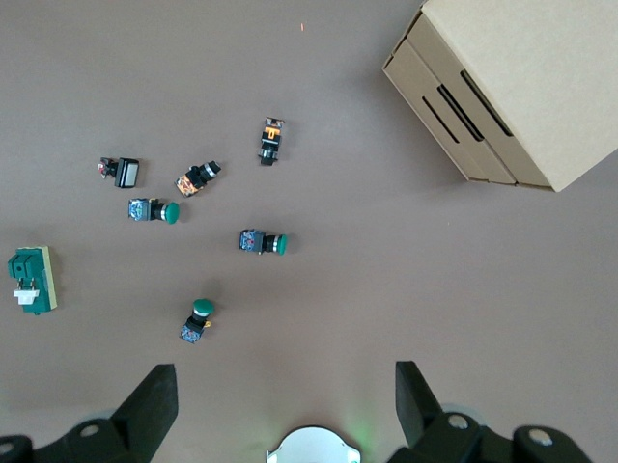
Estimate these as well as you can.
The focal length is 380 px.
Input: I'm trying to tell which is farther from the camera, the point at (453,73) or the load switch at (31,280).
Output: load switch at (31,280)
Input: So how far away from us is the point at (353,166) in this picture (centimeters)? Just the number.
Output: 64.7
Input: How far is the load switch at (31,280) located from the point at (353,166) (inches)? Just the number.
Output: 23.8
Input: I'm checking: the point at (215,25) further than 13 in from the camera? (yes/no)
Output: Yes
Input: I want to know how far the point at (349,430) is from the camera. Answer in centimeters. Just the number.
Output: 74.6
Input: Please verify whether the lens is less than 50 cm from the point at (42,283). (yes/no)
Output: No
